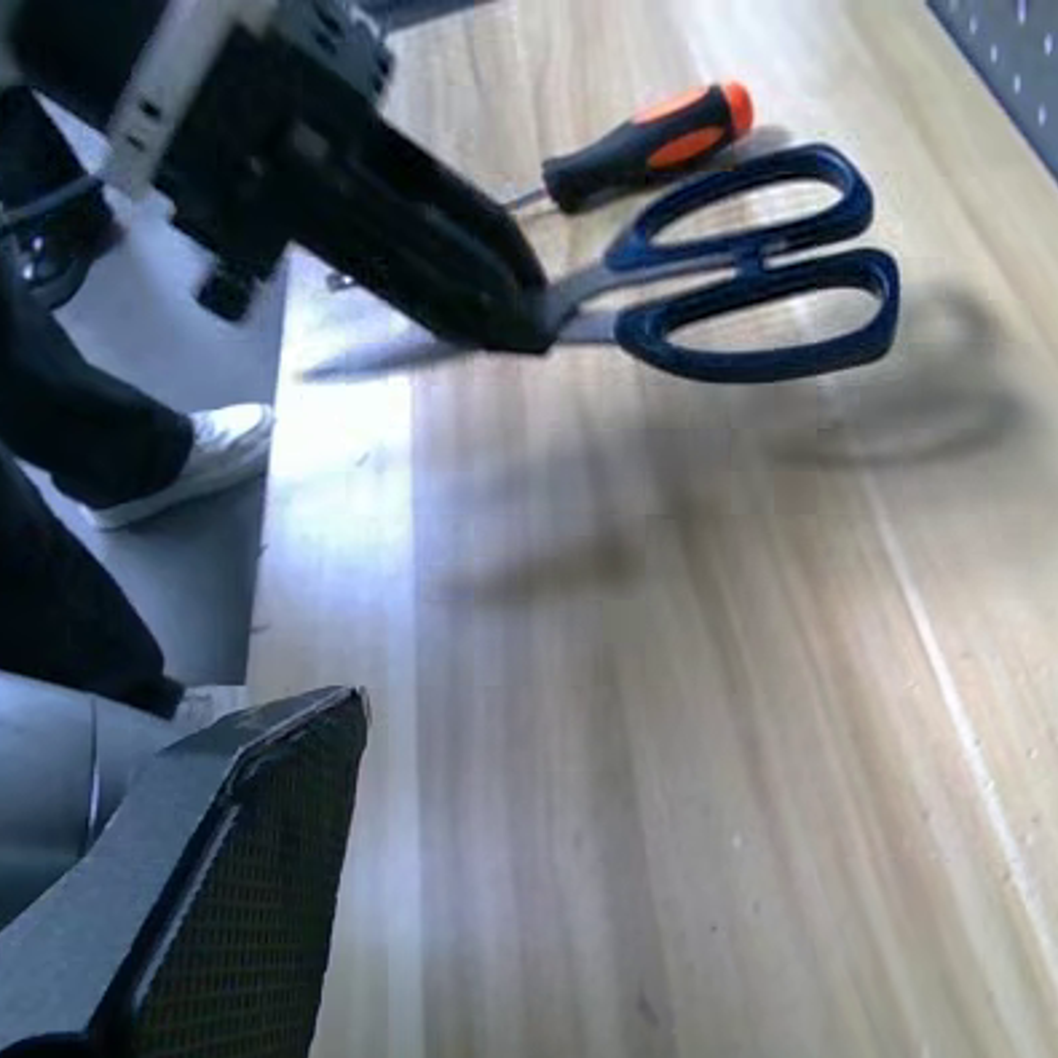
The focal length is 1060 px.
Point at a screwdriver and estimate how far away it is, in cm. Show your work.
Pixel: (638, 148)
Opposite edges: (549, 199), (748, 99)
Apparent size = √((748 - 549)² + (199 - 99)²) = 223 px
Actual size ≈ 8.5 cm
Depth = focal length · actual size / apparent size = 1060 · 8.5 / 223 = 40.4 cm
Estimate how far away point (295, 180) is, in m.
0.263
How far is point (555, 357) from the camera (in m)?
0.363
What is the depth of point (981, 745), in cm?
24.5
